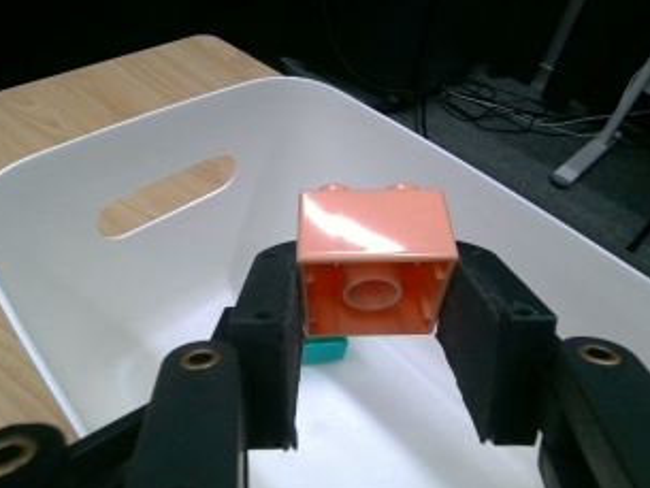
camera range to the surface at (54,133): 0.431 m
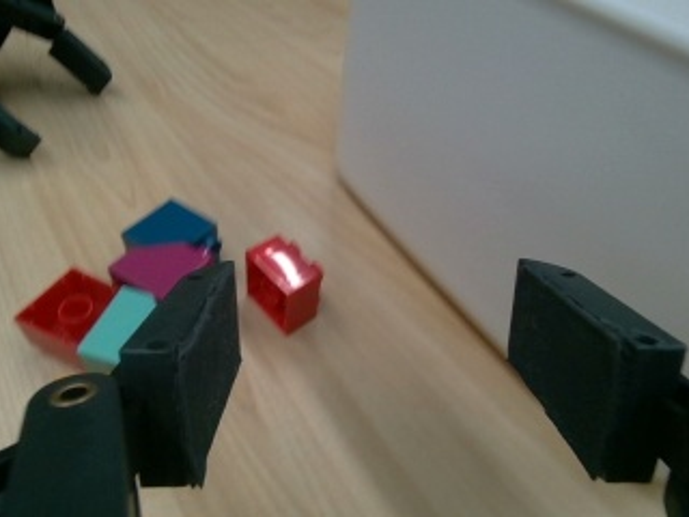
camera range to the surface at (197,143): 0.307 m
